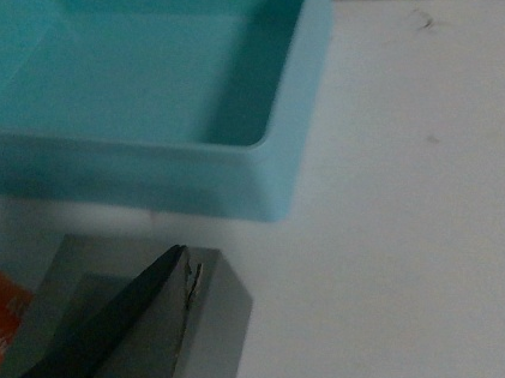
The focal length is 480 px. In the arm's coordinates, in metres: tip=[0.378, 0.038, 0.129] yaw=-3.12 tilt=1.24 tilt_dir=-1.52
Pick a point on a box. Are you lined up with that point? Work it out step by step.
Box: at (130, 61)
Going straight down, the gripper lands: below the image
Gap right in the image: about -0.218 m
Gap up in the image: about 0.315 m
Image right, in the arm's axes = (cos(yaw), sin(yaw)) = (cos(-3.12), sin(-3.12)) = (-1.000, -0.022)
Image up, in the arm's axes = (-sin(yaw), cos(yaw)) = (0.022, -1.000)
Move = gap right * image right + gap up * image up = -0.218 * (-1.000, -0.022) + 0.315 * (0.022, -1.000) = (0.225, -0.310) m
Goal = tip + move = (0.378, 0.038) + (0.225, -0.310) = (0.603, -0.272) m
Distance to move = sqrt(0.225^2 + (-0.310)^2) = 0.383 m
Lined up (within 0.02 m)? 0.383 >= 0.02, so no
